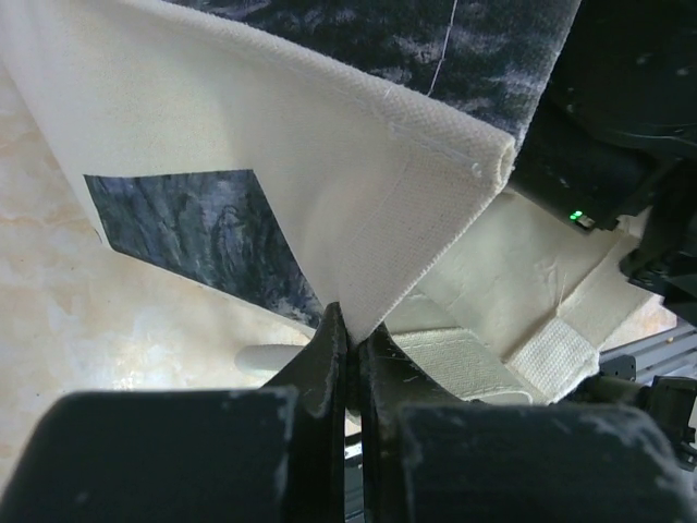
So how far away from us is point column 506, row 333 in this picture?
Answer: In this image, the depth of point column 506, row 333 is roughly 23.5 centimeters.
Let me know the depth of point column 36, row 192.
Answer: Seen from the camera, point column 36, row 192 lies at a depth of 24.4 centimeters.
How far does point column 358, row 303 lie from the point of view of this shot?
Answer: Measured from the camera, point column 358, row 303 is 12.0 centimeters away.
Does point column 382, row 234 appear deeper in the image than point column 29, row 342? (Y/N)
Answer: N
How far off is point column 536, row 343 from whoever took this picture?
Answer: From the viewpoint of this photo, point column 536, row 343 is 22.7 centimeters away.
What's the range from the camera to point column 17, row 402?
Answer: The z-distance from the camera to point column 17, row 402 is 24.5 centimeters.
